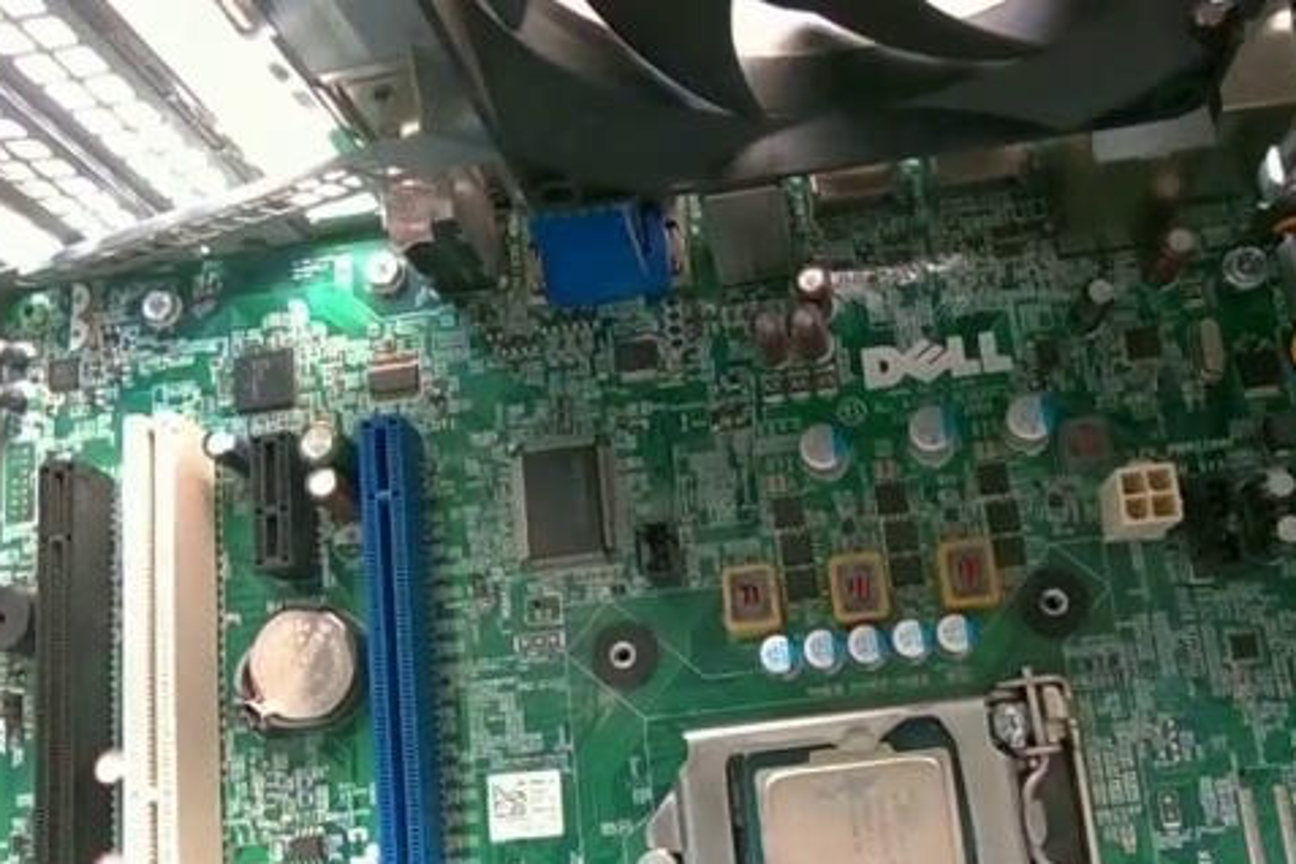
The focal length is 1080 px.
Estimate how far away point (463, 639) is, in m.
0.191
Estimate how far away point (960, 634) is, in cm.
17.6
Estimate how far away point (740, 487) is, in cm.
19.0
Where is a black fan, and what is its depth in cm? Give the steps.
Position in the image: (645, 50)
Edge pixels: (457, 52), (1229, 52)
Apparent span = 1229 - 457 = 772 px
True span: about 9.2 cm
Depth = focal length * true span / apparent span = 1080 * 9.2 / 772 = 12.9 cm
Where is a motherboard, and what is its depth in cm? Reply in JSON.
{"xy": [493, 661], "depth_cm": 19.0}
